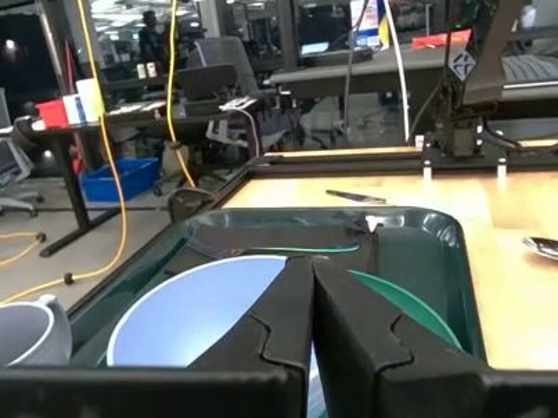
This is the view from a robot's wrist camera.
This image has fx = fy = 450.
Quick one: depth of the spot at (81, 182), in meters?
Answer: 3.44 meters
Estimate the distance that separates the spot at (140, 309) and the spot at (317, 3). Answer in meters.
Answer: 3.16 meters
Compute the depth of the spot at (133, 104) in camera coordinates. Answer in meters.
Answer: 2.67 meters
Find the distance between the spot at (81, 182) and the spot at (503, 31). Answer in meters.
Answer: 3.36 meters
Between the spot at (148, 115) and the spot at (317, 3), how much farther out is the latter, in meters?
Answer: 0.66 meters
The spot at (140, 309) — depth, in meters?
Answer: 0.30 meters
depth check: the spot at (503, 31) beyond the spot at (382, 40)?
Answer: No
